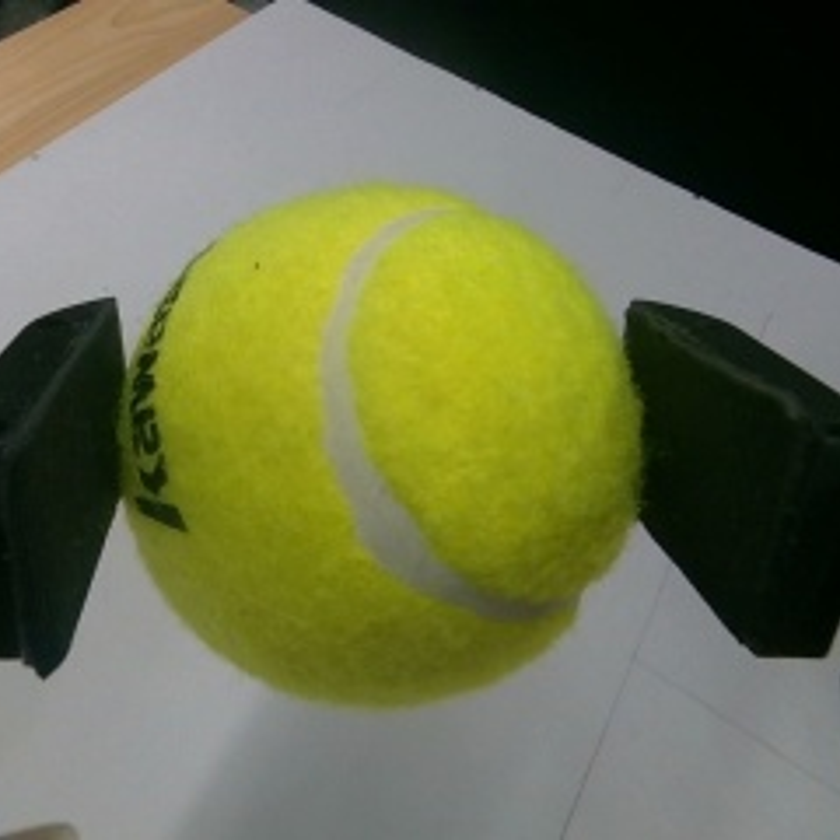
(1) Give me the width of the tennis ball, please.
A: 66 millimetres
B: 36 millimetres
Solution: A
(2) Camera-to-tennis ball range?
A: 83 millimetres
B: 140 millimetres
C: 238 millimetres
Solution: A
